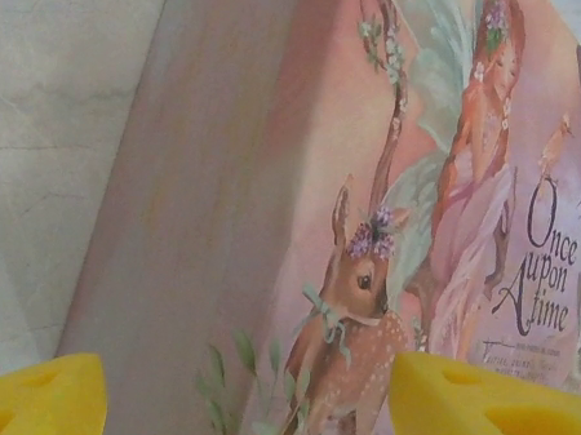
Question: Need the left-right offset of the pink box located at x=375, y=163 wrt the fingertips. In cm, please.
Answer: right: 3.0 centimetres

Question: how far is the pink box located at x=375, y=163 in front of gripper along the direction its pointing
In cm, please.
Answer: ~3.9 centimetres

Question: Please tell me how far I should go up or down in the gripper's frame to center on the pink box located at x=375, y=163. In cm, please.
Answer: up: 2.6 centimetres

